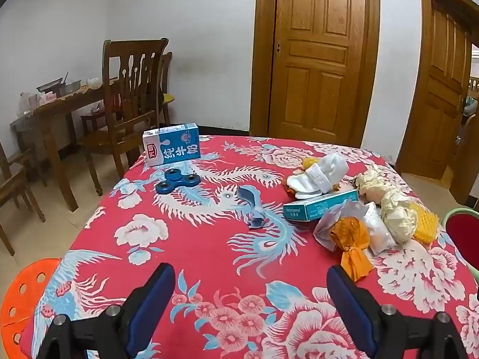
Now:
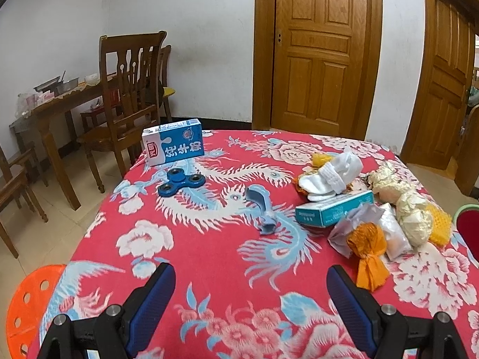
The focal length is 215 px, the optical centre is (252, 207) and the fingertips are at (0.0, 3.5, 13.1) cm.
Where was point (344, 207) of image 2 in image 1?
[328, 203]
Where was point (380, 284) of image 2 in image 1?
[364, 275]
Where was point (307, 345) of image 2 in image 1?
[291, 330]
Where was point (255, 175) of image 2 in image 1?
[247, 177]
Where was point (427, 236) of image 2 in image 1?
[411, 233]
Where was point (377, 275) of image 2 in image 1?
[360, 267]
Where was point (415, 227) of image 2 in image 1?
[398, 223]
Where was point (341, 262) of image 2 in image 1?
[325, 254]
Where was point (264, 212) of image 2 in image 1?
[253, 208]
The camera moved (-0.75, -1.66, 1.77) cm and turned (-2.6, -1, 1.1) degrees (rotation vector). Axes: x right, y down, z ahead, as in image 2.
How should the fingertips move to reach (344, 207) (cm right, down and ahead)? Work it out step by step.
In image 1: (328, 203)
Lens distortion: small
Corrected for the turn = (328, 203) rotated by (2.6, 1, -1.1) degrees = (332, 192)
Disparity in y = 192 - 207 = -15 px
Pixels from centre = 192 - 207 = -15 px
Depth = (focal length · move down - pixels from centre · move ahead) / disparity = (215 · (-1.66) - (-15) · 1.77) / (-15) = (-356.9 - (-26.55)) / (-15) = -330.35 / (-15) = 22.0 cm
Right of the camera ≈ 10.0 cm
Down from the camera ≈ 0.0 cm
From the fingertips = (right, down, depth) - fingertips = (10.0, 0.0, 22.0) - (0.0, 3.5, 13.1) = (10.0, -3.5, 8.9) cm
Between the fingers? no
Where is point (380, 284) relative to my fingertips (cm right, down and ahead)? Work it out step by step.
In image 1: (364, 275)
Lens distortion: too large to triangulate
Depth by eye ≈ 17.3 cm
Right of the camera ≈ 12.5 cm
Down from the camera ≈ 7.5 cm
From the fingertips = (right, down, depth) - fingertips = (12.5, 7.5, 17.3) - (0.0, 3.5, 13.1) = (12.5, 4.0, 4.2) cm
Between the fingers? no
